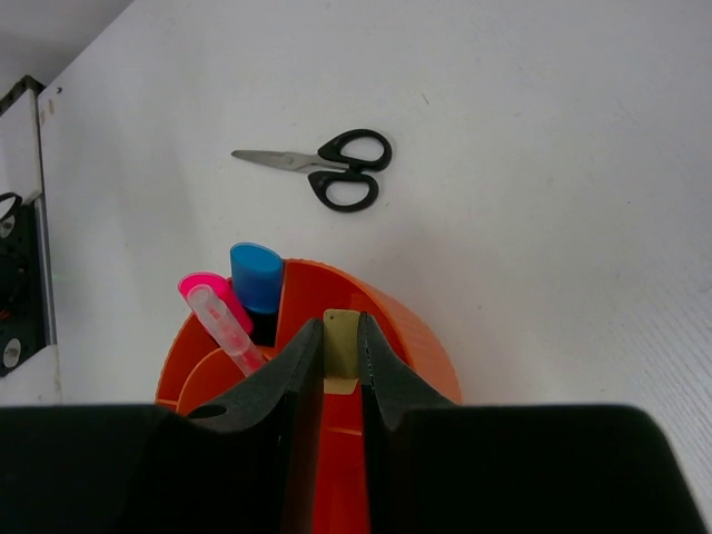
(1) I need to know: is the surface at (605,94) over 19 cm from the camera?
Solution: Yes
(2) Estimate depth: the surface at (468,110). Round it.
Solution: 30 cm or so.
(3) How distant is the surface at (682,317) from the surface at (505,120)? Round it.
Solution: approx 15 cm
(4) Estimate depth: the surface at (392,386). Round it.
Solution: 9 cm or so.
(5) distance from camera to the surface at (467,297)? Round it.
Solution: That's 27 cm.
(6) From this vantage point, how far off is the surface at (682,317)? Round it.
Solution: Around 21 cm.
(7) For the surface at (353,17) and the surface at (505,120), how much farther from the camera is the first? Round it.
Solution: About 8 cm further away.
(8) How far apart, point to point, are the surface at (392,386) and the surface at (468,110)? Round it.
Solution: Straight line: 26 cm.
